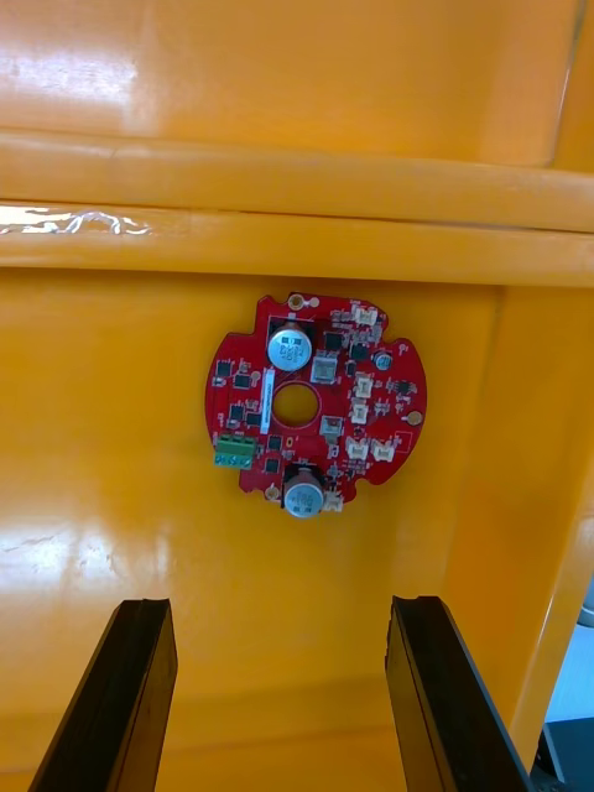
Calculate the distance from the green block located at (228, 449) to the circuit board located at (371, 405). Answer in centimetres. 6.1
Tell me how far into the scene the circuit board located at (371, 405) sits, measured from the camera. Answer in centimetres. 20.1
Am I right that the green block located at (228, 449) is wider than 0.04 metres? no
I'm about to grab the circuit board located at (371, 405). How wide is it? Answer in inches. 3.4
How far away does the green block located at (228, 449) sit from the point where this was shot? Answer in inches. 7.6
